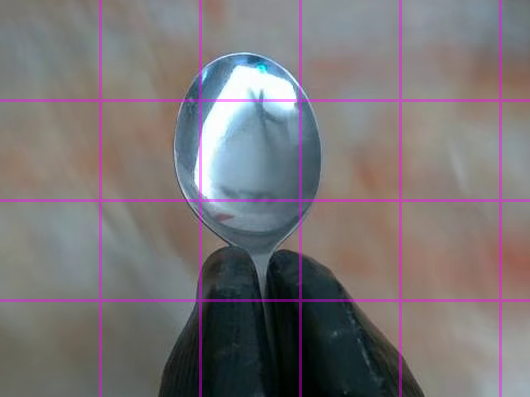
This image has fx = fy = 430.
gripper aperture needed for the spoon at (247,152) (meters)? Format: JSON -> {"answer_m": 0.042}
